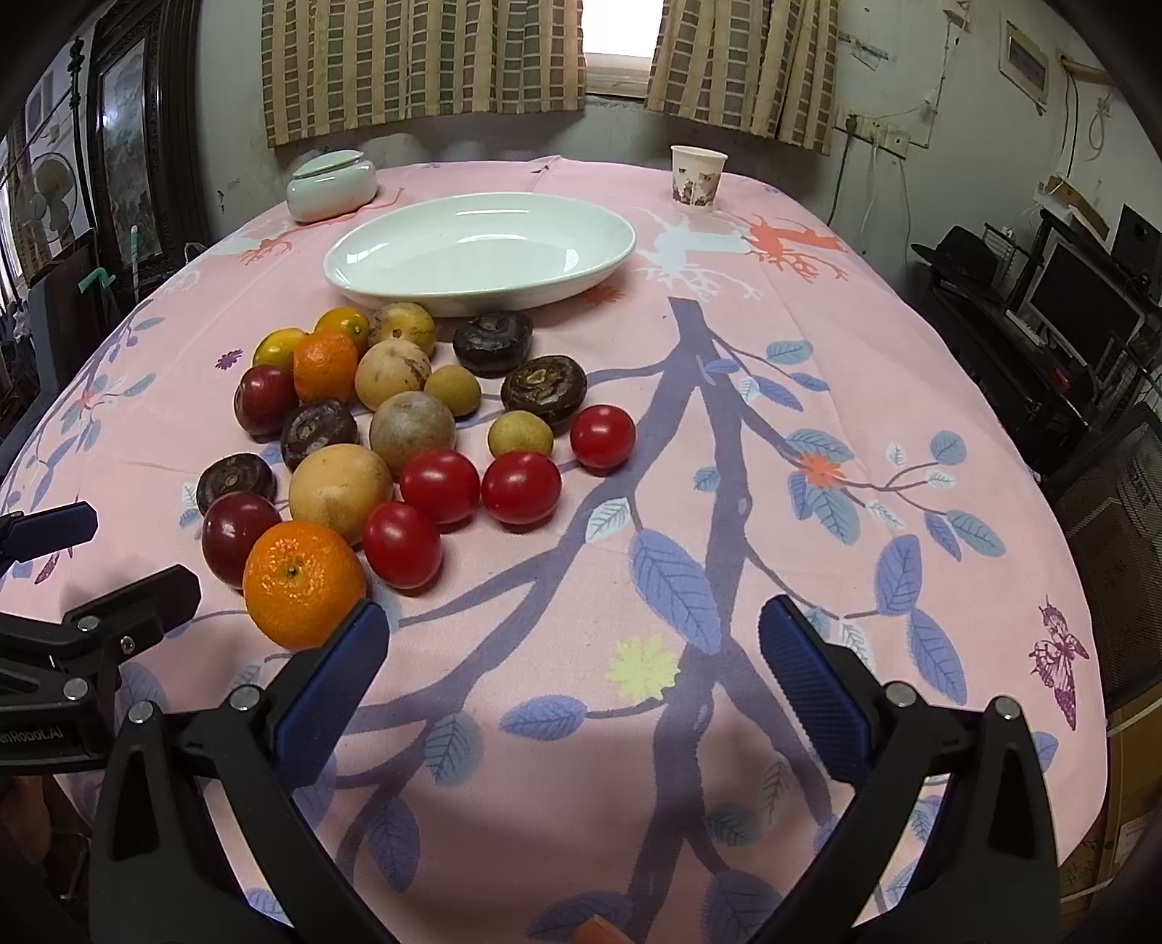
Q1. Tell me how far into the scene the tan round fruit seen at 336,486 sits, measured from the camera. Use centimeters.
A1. approximately 15.3 cm

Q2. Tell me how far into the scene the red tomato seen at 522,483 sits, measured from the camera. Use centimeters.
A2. approximately 16.8 cm

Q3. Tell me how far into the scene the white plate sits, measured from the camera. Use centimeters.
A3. approximately 35.0 cm

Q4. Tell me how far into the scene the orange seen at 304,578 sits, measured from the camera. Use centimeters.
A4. approximately 12.0 cm

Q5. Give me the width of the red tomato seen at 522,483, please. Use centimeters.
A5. approximately 3.1 cm

